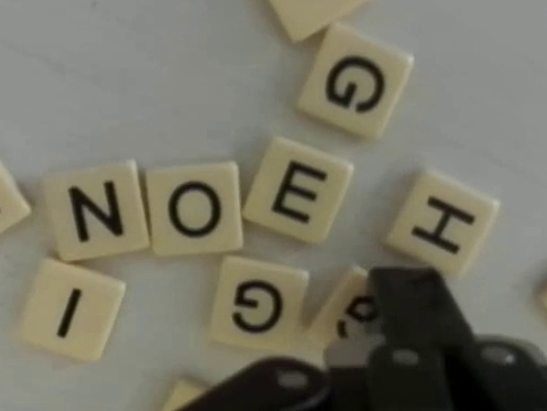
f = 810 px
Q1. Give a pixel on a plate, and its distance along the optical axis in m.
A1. Not in frame.

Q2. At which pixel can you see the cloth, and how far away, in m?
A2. No cloth in this image.

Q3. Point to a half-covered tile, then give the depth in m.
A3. x=342, y=309, 0.174 m

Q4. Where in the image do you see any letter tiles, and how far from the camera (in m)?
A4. x=194, y=194, 0.164 m

